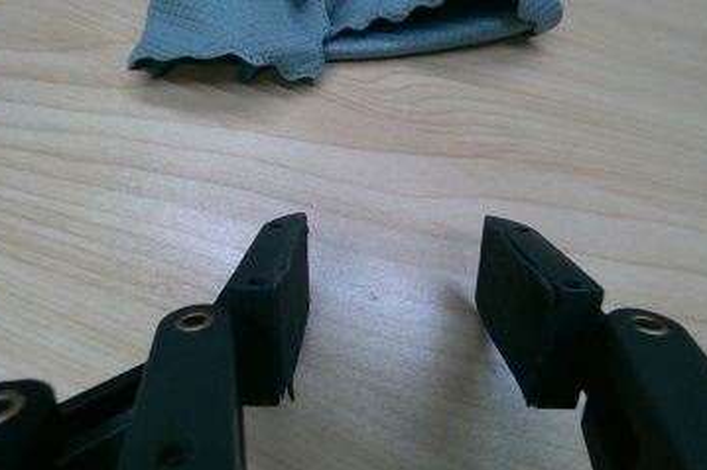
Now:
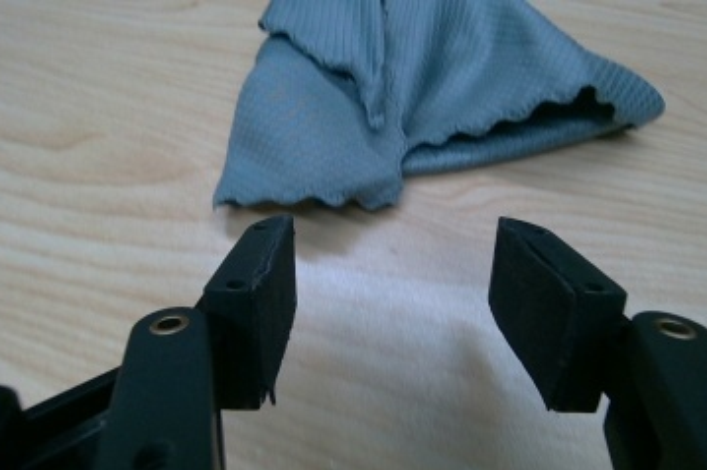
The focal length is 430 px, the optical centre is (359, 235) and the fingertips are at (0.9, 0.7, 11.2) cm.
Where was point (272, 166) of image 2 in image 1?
[192, 26]
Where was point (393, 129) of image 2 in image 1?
[316, 9]
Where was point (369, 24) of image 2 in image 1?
out of view
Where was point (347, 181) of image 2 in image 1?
[268, 46]
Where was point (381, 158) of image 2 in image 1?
[303, 32]
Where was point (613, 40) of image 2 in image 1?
out of view
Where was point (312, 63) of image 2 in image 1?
out of view
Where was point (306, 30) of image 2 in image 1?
out of view
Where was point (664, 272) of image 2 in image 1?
[555, 149]
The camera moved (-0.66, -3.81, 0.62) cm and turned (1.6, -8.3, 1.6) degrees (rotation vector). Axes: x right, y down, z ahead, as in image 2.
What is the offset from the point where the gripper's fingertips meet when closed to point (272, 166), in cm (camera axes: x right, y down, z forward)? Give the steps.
In image 1: (192, 26)
Lens distortion: small
Without the rotation = (192, 26) rotated by (-1.6, 8.3, -1.6) degrees = (257, 53)
Shift in y = 53 - 166 = -113 px
Pixels from centre = 53 - 235 = -182 px
Depth = (focal length * move down - pixels from centre * move ahead) / shift = (430 * (-3.81) - (-182) * 0.62) / (-113) = (-1638.3 - (-112.84)) / (-113) = -1525.46 / (-113) = 13.5 cm
Right of the camera = (x - centre x) * depth / focal length = (272 - 359) * 13.5 / 430 = -2.7 cm
Down from the camera = (y - centre y) * depth / focal length = (166 - 235) * 13.5 / 430 = -2.2 cm
From the fingertips = (right, down, depth) - fingertips = (-2.7, -2.2, 13.5) - (0.9, 0.7, 11.2) = (-3.6, -2.9, 2.3) cm
Would closing now pinch that exact spot? no
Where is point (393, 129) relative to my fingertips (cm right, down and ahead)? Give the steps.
In image 1: (316, 9)
Lens distortion: small
Without the rotation = (316, 9) rotated by (-1.6, 8.3, -1.6) degrees = (373, 26)
Shift in y = 26 - 129 = -103 px
Pixels from centre = 26 - 235 = -209 px
Depth = (focal length * move down - pixels from centre * move ahead) / shift = (430 * (-3.81) - (-209) * 0.62) / (-103) = (-1638.3 - (-129.58)) / (-103) = -1508.72 / (-103) = 14.6 cm
Right of the camera = (x - centre x) * depth / focal length = (393 - 359) * 14.6 / 430 = 1.2 cm
Down from the camera = (y - centre y) * depth / focal length = (129 - 235) * 14.6 / 430 = -3.6 cm
From the fingertips = (right, down, depth) - fingertips = (1.2, -3.6, 14.6) - (0.9, 0.7, 11.2) = (0.3, -4.3, 3.4) cm
Would closing now pinch that exact spot? no
